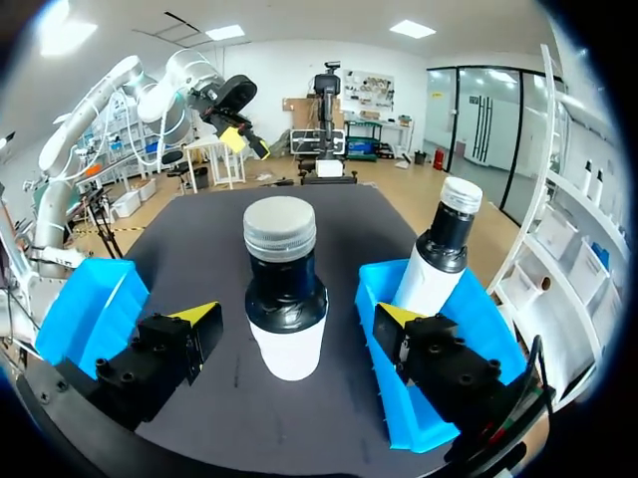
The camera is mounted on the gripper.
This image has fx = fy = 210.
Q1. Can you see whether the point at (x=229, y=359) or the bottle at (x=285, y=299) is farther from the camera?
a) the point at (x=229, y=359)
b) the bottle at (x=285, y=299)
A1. a

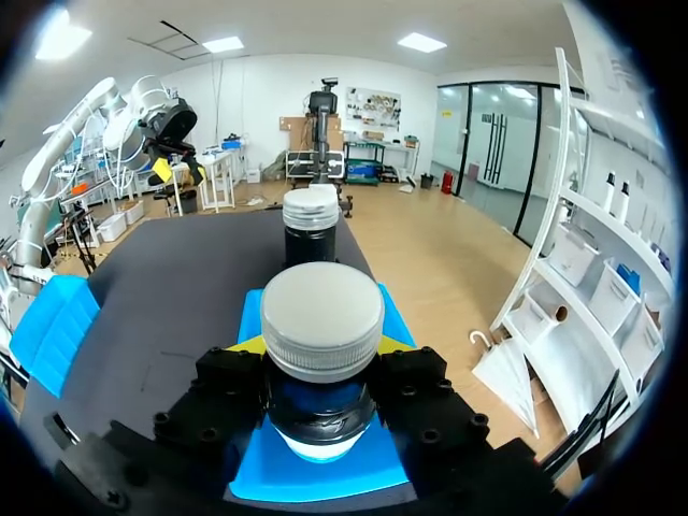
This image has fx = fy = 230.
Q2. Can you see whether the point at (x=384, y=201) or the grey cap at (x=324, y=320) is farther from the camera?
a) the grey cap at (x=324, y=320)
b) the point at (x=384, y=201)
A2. b

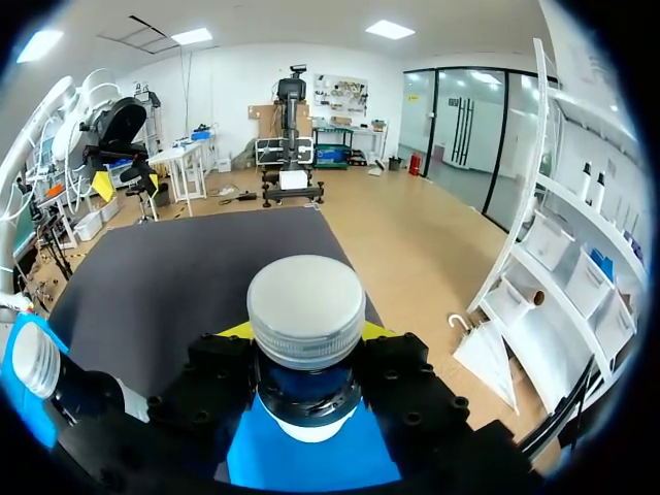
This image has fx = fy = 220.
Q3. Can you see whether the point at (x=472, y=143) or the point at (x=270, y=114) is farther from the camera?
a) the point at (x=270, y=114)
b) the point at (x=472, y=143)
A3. a

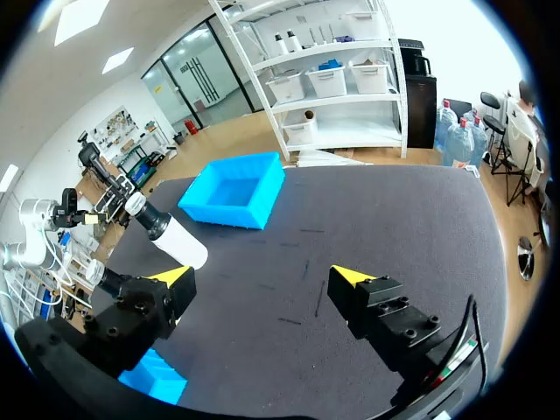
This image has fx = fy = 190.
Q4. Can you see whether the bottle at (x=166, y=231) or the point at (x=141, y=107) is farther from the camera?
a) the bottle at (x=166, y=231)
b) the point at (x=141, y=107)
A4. b

